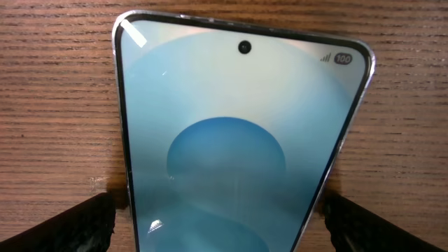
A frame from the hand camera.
In 3D, how far are the fingertips from the phone seen at (241,92) in cm? Digits only.
5.2
